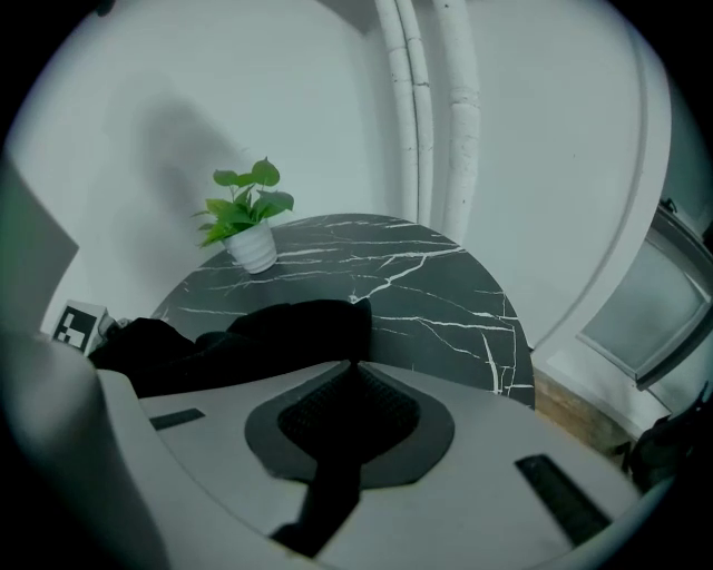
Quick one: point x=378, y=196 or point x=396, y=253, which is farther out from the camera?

point x=378, y=196

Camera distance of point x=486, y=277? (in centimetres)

22.5

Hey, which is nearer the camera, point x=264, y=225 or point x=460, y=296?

point x=460, y=296

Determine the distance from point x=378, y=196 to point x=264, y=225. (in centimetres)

72.4

